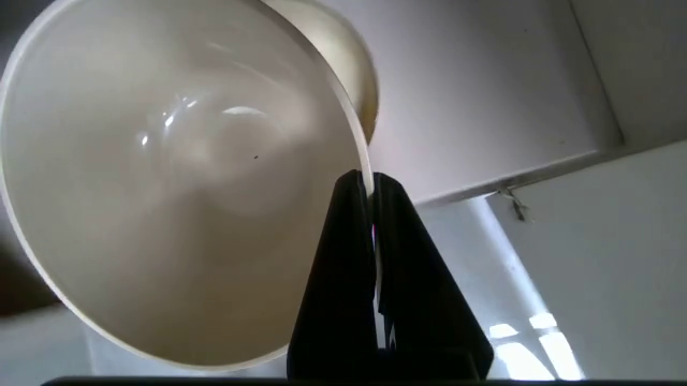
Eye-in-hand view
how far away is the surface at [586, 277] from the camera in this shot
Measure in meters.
0.338
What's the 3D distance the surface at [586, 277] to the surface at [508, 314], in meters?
0.321
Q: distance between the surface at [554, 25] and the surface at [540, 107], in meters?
0.053
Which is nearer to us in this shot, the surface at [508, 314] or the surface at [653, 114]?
surface at [653, 114]
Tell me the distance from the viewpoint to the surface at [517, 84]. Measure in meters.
0.231
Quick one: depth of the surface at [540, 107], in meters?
0.231
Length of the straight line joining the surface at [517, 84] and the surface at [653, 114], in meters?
0.073
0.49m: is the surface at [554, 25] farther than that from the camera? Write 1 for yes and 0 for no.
0
